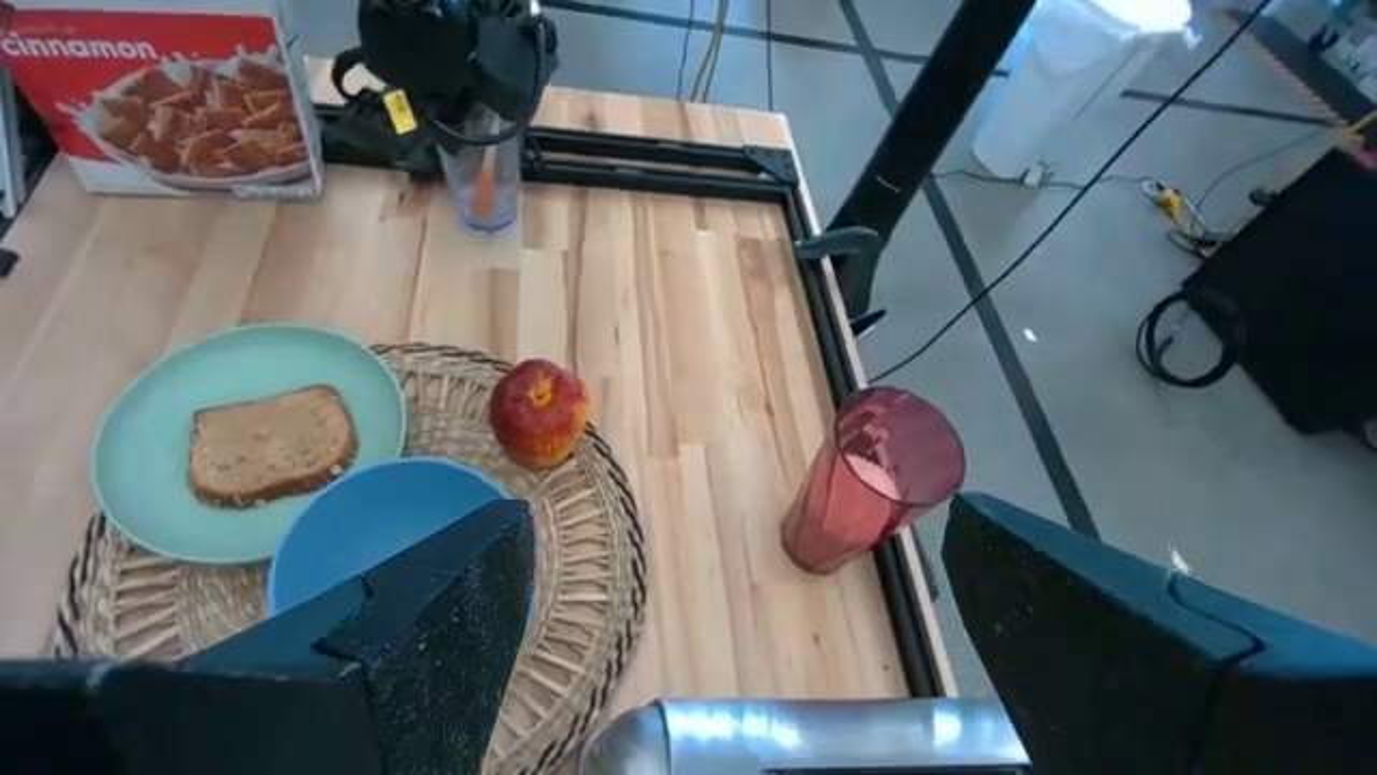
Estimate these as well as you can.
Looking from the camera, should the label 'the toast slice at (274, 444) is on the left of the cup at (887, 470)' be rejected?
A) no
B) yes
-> A
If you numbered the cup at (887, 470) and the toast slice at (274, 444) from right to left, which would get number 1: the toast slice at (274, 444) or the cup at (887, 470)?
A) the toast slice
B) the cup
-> B
